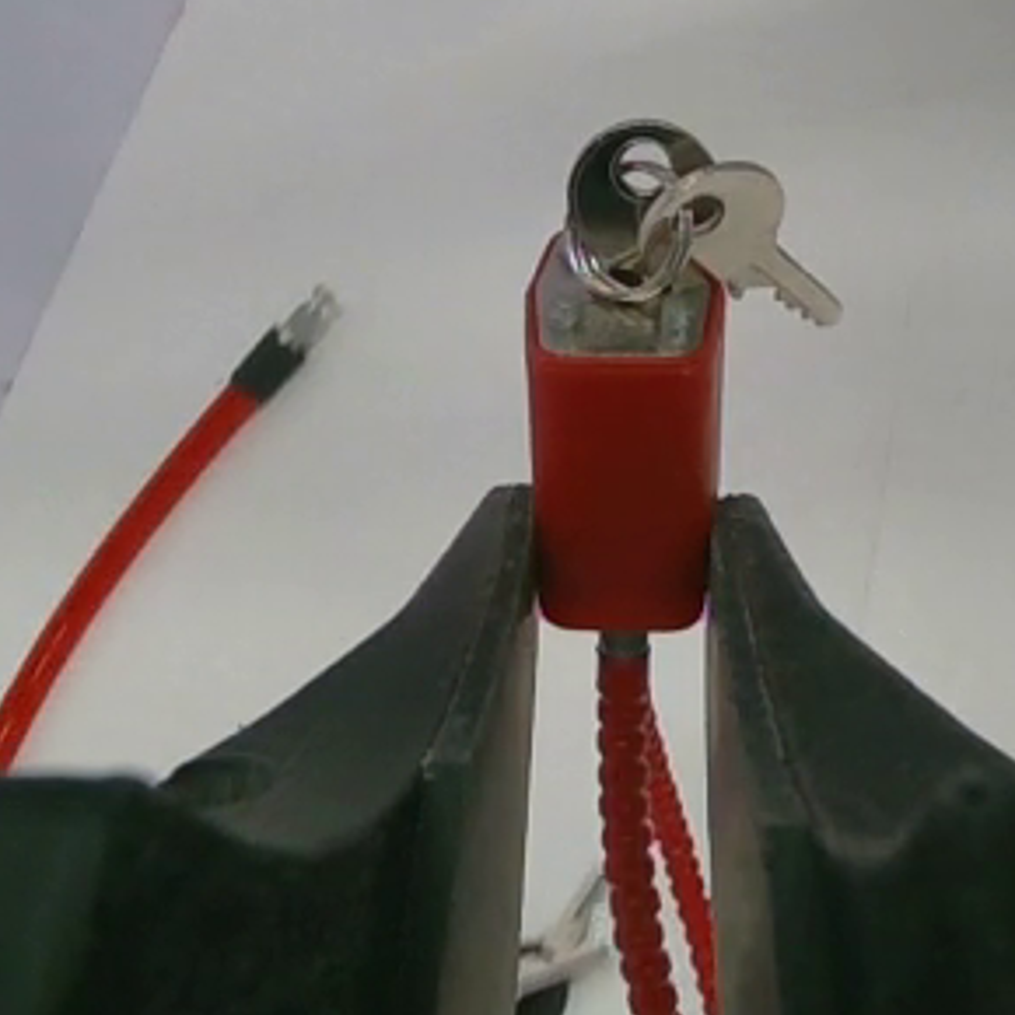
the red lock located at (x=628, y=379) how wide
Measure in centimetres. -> around 1.7 centimetres
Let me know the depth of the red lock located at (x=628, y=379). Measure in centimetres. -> around 12.0 centimetres
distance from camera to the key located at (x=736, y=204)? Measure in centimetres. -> around 12.6 centimetres
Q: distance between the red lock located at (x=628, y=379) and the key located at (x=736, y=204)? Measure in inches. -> around 0.8 inches
